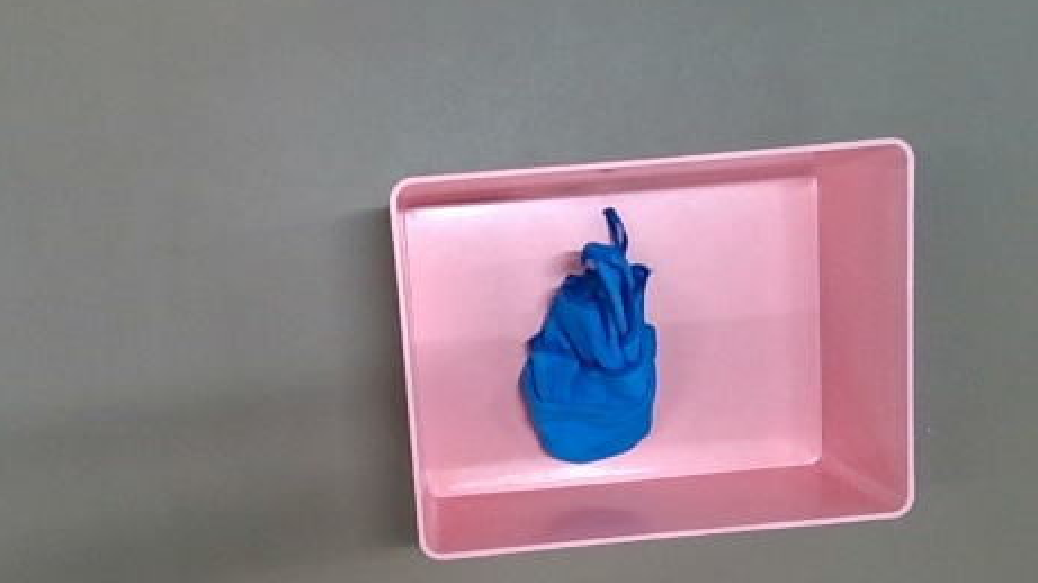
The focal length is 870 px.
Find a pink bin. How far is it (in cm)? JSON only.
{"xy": [777, 253], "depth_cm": 62.8}
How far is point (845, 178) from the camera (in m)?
0.59
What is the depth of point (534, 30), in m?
0.60
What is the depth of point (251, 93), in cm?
60.5
